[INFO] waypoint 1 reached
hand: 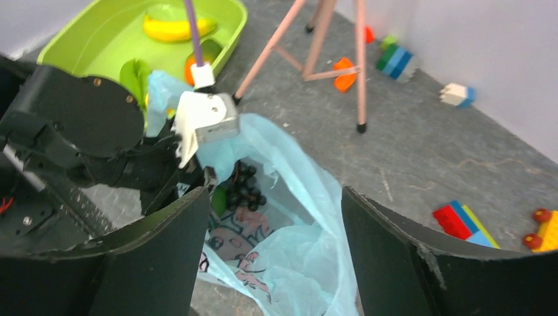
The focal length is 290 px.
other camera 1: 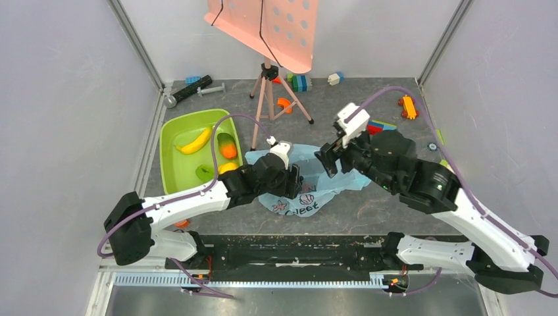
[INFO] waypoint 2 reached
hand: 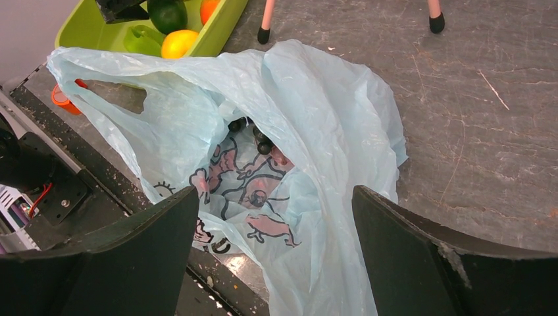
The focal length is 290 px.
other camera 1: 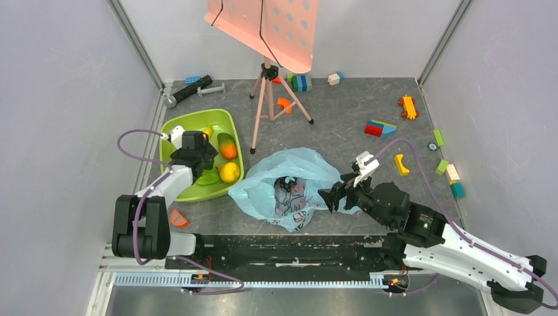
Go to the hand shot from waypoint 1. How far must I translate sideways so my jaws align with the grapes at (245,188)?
Close to 0.05 m left.

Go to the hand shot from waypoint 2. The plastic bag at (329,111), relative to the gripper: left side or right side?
Right.

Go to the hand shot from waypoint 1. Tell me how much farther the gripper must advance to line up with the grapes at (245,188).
Approximately 0.18 m.

